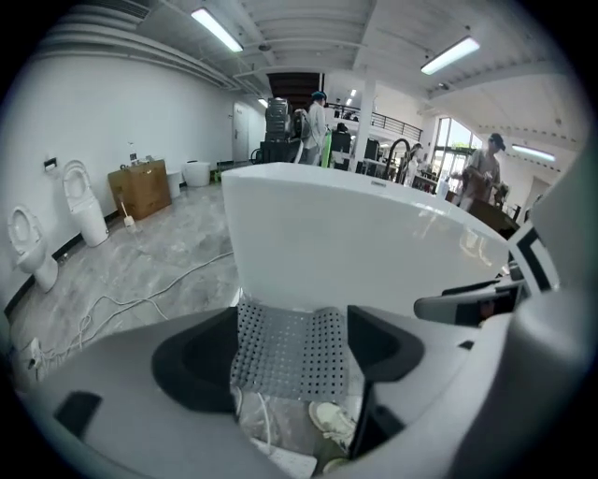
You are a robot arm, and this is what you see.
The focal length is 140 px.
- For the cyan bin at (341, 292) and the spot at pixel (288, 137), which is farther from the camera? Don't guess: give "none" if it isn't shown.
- none
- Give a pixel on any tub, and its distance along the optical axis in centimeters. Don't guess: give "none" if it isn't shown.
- (355, 244), 40 cm
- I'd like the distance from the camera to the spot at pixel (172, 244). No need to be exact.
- About 88 cm
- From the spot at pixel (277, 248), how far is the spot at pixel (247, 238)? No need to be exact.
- About 11 cm
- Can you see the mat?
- Yes
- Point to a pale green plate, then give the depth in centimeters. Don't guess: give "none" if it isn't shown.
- none
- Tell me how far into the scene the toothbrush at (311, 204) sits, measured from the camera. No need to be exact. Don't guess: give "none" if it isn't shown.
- none
